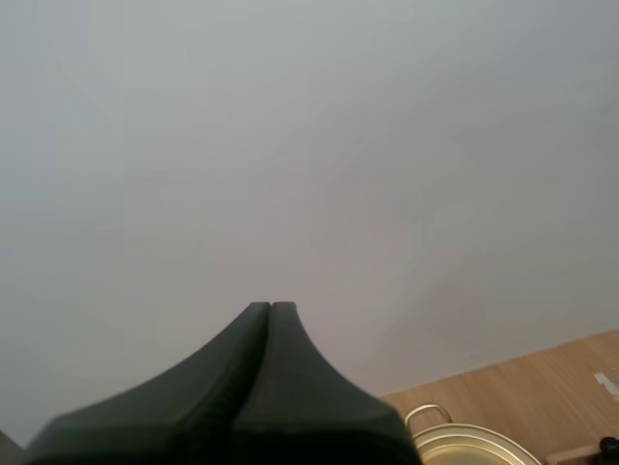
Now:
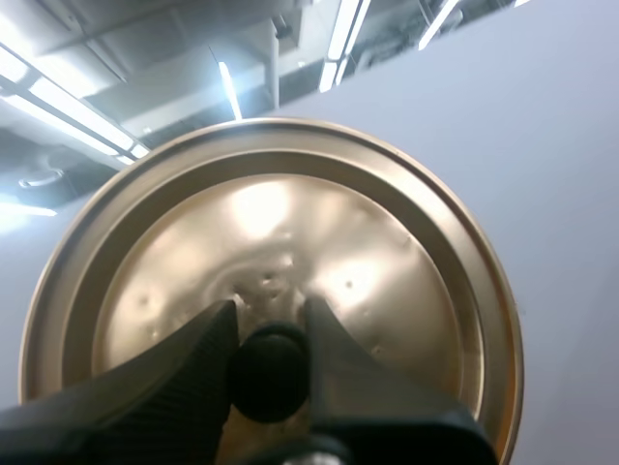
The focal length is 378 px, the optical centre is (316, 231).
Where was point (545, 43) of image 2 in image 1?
out of view
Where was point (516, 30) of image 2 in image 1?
out of view
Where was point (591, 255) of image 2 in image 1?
out of view
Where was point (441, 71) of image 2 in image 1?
out of view
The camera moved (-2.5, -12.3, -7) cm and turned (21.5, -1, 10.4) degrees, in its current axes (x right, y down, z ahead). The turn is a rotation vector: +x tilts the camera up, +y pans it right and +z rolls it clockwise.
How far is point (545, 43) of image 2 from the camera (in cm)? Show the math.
Match in image 1: out of view, so can't triangulate
Depth by eye ≈ 44.8 cm
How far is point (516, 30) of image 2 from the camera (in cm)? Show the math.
Match in image 1: out of view, so can't triangulate
Depth by eye ≈ 44.2 cm
